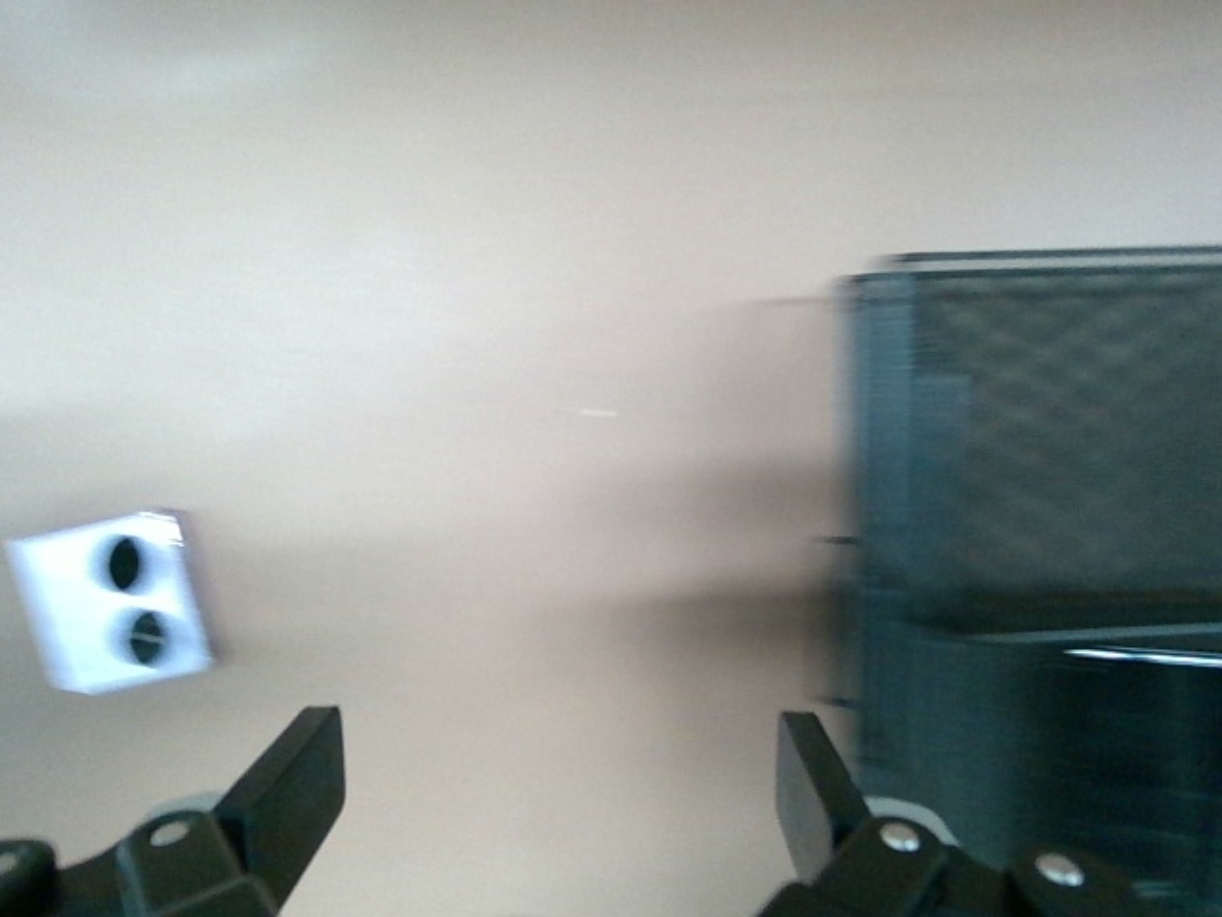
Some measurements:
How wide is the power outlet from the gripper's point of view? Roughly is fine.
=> 9 cm.
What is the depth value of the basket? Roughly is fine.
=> 38 cm.
